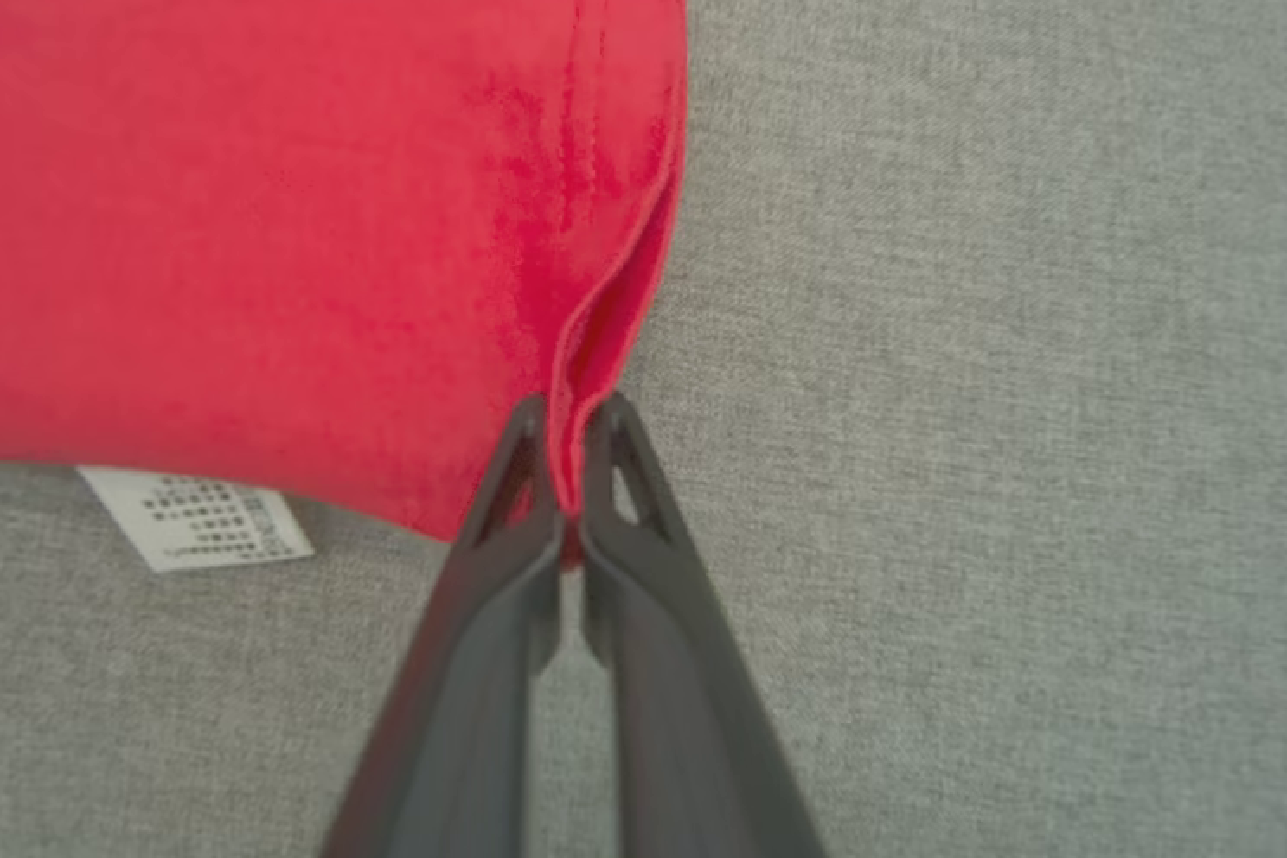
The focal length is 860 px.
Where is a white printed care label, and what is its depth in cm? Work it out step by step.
Location: (198, 525)
Endpoints: (112, 517), (308, 541)
Size in the image = sqrt((308 - 112)**2 + (541 - 517)**2) = 197 px
True size ~ 3.1 cm
Distance = focal length * true size / size in the image = 860 * 3.1 / 197 = 13.5 cm
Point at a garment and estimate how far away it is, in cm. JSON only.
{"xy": [59, 83], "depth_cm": 15.0}
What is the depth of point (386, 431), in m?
0.133
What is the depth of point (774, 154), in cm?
16.4
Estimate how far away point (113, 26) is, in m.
0.152
